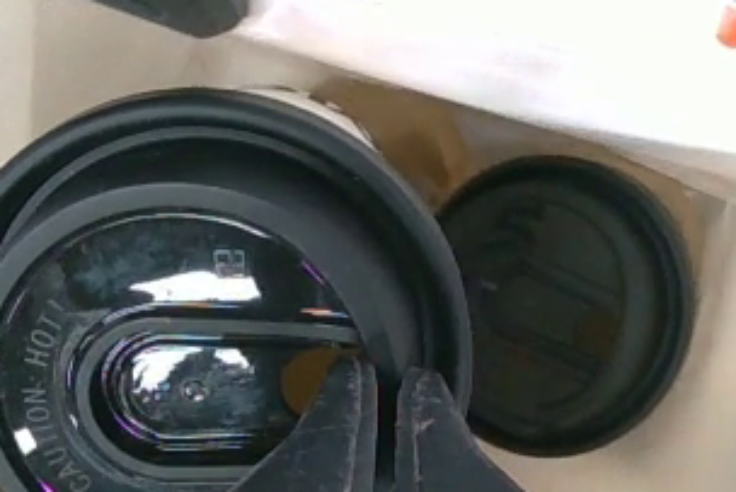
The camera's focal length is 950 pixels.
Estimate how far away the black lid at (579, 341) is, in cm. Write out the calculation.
True size ≈ 8.5 cm
Edge pixels: (554, 157), (594, 448)
Size in pixels = sqrt((594 - 554)^2 + (448 - 157)^2) = 294 px
Distance from the camera = focal length * true size / size in pixels = 950 * 8.5 / 294 = 27.5 cm
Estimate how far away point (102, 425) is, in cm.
14.9
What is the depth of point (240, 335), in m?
0.145
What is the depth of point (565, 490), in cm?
29.9
